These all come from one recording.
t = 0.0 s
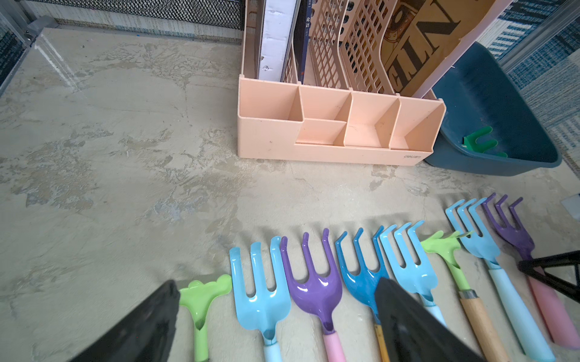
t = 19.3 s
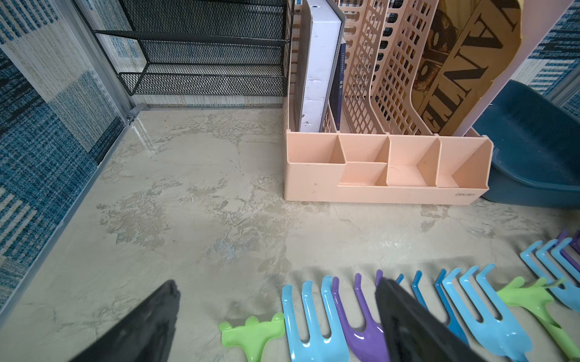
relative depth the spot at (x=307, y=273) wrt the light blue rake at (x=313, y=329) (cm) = 4.3
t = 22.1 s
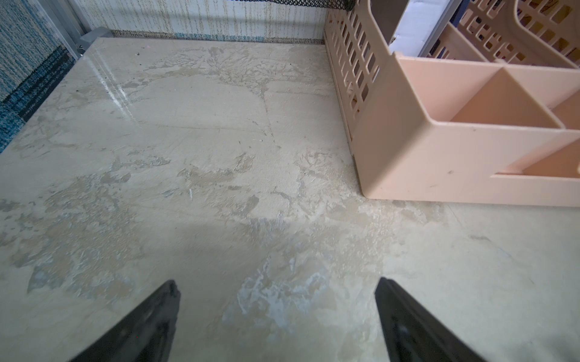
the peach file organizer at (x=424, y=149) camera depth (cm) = 13.3
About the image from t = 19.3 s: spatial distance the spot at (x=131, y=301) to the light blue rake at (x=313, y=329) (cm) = 22.9
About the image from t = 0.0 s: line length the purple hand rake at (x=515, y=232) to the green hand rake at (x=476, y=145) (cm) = 17.2
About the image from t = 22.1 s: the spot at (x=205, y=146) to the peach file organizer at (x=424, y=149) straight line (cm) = 19.1
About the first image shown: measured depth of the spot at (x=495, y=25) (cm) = 51.2
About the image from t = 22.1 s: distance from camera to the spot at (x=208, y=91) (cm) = 26.5
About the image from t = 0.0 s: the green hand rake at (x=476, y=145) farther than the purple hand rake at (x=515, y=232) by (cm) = 7.6
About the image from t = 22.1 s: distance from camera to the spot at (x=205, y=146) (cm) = 21.5
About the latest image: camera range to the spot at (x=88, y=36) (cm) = 32.6
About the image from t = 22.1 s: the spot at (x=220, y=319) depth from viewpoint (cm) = 13.6
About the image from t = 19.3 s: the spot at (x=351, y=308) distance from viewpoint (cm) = 25.5
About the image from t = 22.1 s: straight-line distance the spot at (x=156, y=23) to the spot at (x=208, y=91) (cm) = 18.1
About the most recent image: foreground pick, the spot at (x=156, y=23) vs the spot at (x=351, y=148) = spot at (x=351, y=148)
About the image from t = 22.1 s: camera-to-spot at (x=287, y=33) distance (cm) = 34.8
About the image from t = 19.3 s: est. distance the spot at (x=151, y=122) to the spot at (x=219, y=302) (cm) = 43.6
